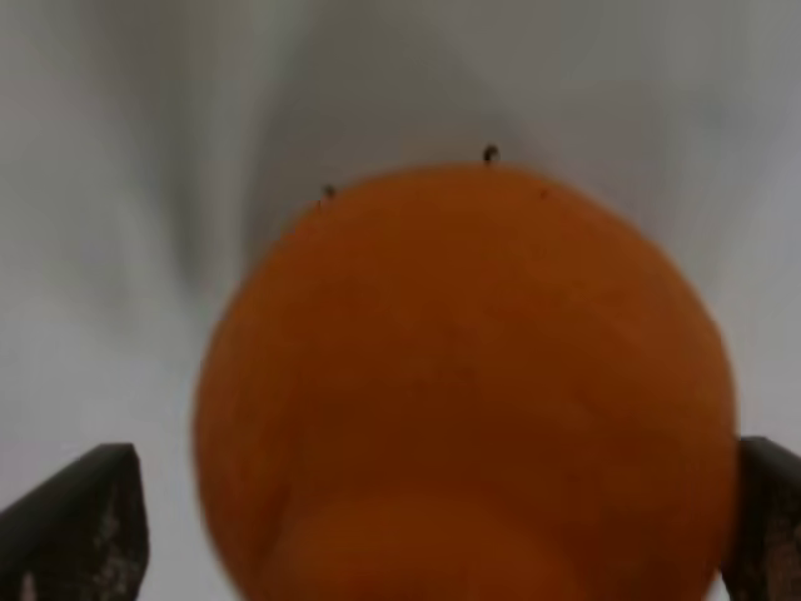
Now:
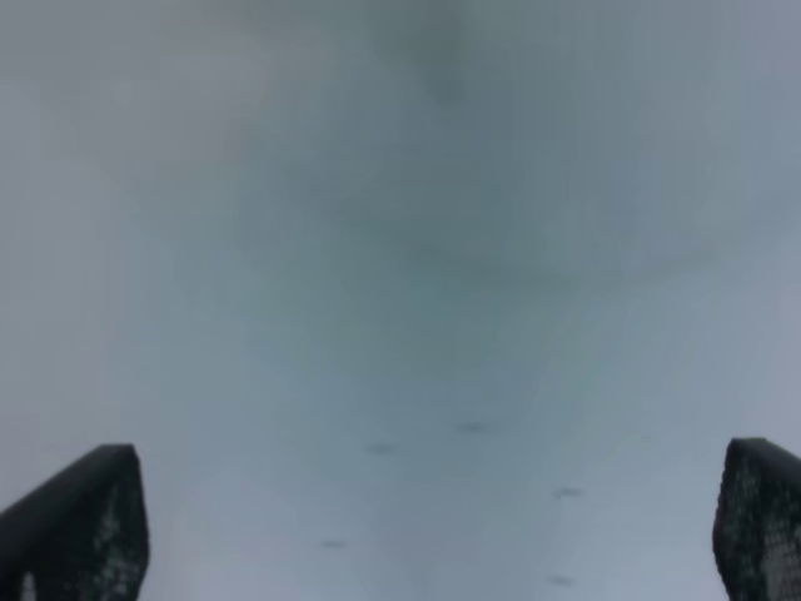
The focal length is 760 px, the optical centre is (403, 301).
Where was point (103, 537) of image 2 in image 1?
on the gripper
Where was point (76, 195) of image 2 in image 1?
out of view
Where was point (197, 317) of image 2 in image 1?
out of view
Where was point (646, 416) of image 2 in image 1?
[732, 97]
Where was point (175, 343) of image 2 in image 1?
out of view
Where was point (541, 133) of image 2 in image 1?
out of view
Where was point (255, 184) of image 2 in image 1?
out of view
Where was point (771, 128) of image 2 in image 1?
out of view
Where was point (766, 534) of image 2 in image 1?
on the gripper
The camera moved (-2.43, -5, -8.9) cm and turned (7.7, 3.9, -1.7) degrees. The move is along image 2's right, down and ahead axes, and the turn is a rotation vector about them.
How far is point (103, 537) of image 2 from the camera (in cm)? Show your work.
In image 1: it moves with the camera, so can't triangulate
Depth ≈ 11.2 cm
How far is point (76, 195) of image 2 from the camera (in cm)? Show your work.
In image 1: out of view, so can't triangulate
Depth ≈ 22.3 cm
